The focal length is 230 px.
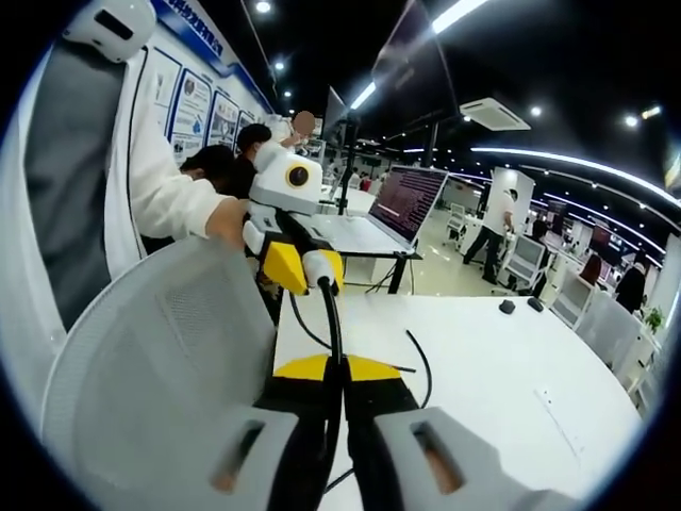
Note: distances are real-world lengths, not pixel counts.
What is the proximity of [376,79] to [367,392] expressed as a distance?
99.8 cm

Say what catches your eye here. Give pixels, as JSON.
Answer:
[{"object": "cable gland", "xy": [320, 265]}, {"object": "black cable", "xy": [332, 320]}]

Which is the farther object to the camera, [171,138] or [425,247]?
[425,247]

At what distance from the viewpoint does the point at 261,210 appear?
0.710ft

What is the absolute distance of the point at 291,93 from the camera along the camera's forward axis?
11.225ft

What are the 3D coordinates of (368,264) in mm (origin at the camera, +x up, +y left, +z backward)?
(-67, -262, -2138)

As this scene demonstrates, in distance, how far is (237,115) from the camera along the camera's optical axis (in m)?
2.38

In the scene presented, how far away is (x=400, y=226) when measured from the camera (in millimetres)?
649

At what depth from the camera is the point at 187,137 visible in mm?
1478

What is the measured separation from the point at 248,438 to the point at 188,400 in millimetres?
227

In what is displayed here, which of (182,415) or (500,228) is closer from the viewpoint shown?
(182,415)

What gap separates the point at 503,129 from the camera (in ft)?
8.08

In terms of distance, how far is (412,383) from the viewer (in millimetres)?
352

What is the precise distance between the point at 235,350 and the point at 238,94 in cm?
320.0

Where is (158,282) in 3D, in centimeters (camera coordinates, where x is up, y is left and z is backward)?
(-2.8, 20.3, -18.7)

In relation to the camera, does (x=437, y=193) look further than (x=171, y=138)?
No

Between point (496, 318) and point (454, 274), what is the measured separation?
2761 millimetres

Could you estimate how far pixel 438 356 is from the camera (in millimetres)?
429
